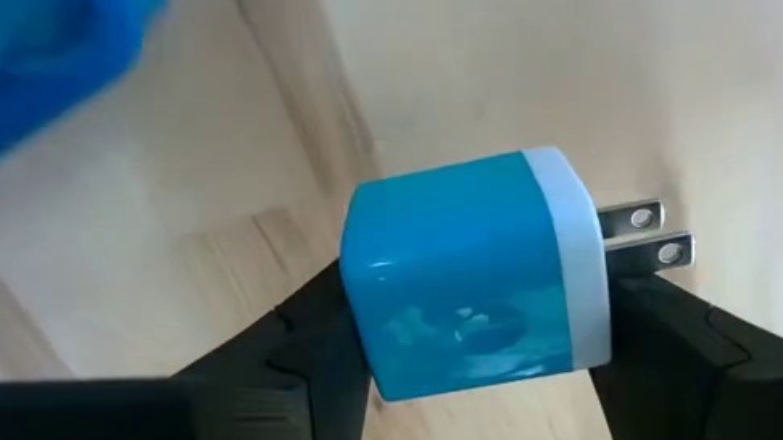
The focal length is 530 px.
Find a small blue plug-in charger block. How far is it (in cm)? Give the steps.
Location: (476, 260)
Endpoints: (349, 296), (603, 250)
Size in the image = sqrt((603 - 349)**2 + (296 - 250)**2) = 258 px
Real size ~ 3.9 cm
Depth = focal length * real size / size in the image = 530 * 3.9 / 258 = 8.0 cm
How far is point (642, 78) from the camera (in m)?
0.133
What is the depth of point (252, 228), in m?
0.138
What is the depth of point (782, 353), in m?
0.061
